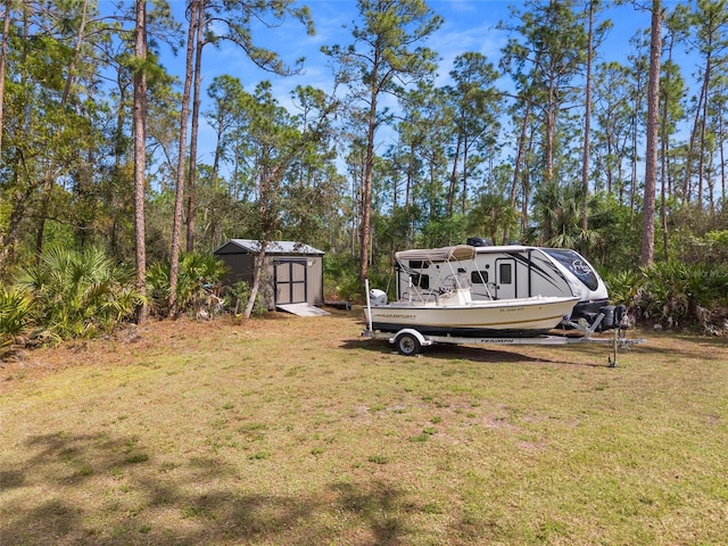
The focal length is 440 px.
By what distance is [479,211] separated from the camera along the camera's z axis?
21062 millimetres

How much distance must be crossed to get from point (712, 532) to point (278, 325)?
1203 cm

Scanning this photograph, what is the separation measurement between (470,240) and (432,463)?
10158 millimetres

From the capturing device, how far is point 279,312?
1708cm

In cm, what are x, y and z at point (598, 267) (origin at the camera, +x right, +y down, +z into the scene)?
(864, -19, 1609)

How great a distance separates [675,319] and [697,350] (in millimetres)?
3217

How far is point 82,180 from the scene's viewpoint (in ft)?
53.0

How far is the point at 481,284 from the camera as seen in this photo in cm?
1304

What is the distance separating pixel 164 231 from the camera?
2125 cm

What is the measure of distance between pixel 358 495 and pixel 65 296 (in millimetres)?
9077

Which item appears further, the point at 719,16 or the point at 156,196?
the point at 156,196

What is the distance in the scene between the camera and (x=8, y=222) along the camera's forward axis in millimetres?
12609

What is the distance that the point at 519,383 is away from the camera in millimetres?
6980

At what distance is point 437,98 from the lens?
1223 inches

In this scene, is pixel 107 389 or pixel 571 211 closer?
pixel 107 389

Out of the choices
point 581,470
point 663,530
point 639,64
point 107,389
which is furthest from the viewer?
point 639,64

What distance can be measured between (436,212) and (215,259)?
767 inches

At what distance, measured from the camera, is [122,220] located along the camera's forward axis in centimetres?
1778

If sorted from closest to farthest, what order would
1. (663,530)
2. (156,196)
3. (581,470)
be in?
(663,530) → (581,470) → (156,196)

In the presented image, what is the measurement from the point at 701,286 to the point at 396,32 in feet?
51.5

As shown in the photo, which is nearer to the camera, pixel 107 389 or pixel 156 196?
pixel 107 389

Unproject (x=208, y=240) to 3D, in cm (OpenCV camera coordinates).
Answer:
(-1132, -236, 3189)

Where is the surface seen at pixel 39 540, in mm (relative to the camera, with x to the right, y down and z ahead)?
(-2318, 1912, 3123)
